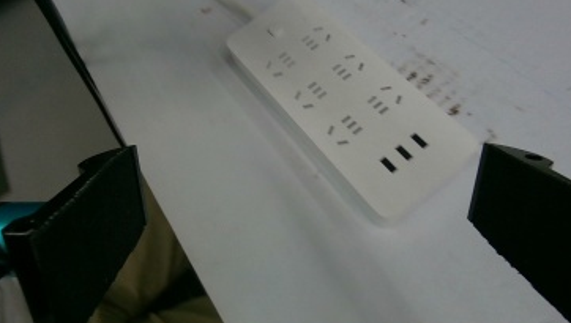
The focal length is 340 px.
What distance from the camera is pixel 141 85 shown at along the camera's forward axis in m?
0.348

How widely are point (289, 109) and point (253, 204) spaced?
0.081 metres

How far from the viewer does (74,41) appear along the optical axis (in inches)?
15.58

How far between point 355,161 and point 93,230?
197mm

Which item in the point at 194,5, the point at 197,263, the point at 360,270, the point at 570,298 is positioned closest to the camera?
the point at 570,298

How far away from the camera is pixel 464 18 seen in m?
0.308

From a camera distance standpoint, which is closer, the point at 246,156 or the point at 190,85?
the point at 246,156

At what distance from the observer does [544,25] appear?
0.291 m

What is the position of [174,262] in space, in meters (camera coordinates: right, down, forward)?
(-0.108, 0.098, 0.330)

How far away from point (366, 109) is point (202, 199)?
0.152m

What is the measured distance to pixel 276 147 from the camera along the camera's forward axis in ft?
0.963

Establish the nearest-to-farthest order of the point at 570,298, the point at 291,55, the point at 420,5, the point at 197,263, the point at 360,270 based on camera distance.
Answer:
the point at 570,298, the point at 360,270, the point at 197,263, the point at 291,55, the point at 420,5

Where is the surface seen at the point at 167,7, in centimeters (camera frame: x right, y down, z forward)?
(-13.5, -17.8, 38.6)

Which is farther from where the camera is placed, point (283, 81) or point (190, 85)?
point (190, 85)

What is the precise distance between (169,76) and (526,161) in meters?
0.327

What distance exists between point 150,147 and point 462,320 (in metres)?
0.282

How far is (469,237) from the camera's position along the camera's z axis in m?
0.240

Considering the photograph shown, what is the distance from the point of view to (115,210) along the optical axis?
0.268ft

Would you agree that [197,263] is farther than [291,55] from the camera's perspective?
No

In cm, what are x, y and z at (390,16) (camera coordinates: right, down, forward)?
(9.8, -13.7, 32.3)

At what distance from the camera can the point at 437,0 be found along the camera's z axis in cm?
32.1

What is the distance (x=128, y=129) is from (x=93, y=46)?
134 millimetres

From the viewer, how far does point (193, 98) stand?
1.080ft
